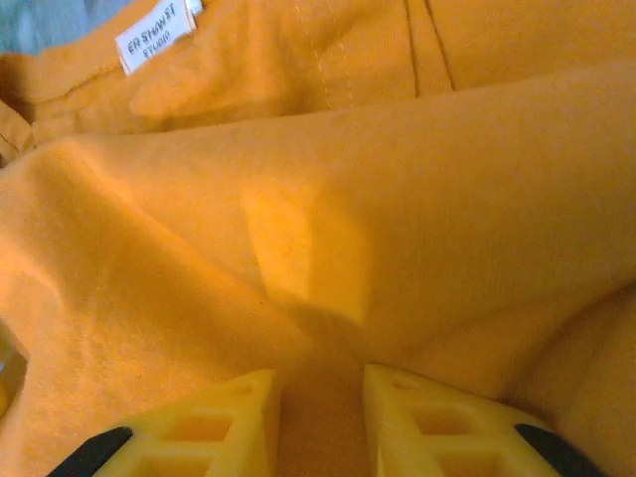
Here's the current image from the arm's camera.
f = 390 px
How far is the cloth at (442,236) laterally from where the fingertips are? Answer: right 0.9 in
Sideways, where's the white label at (169,22) compared to the fingertips? Answer: left 2.2 in
Give the along-axis distance from the fingertip plane to the white label at (169,22). Answer: roughly 3.6 in
In this camera frame, is the white label at (169,22) above or below where the gripper is pointing, i.e. should it move up or down? Answer: up
